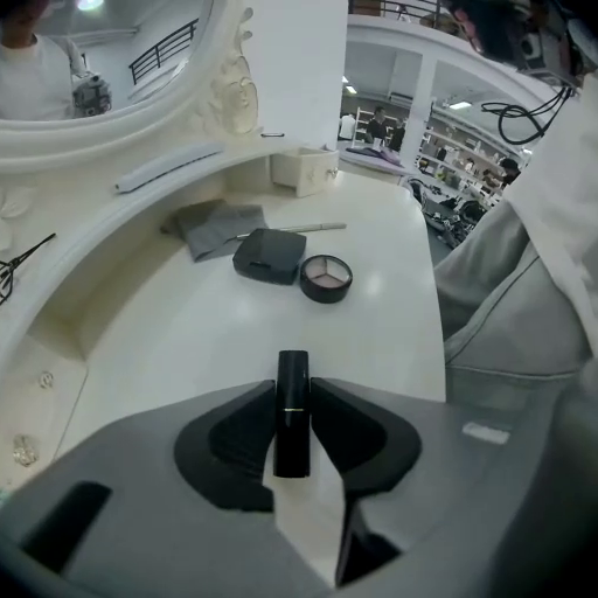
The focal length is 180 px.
teleop here, will the round compact fit between the pads at 1.1 inches open?

No

Q: distance between the small black case at (x=268, y=256) and the round compact at (x=325, y=275)?

About 2.3 inches

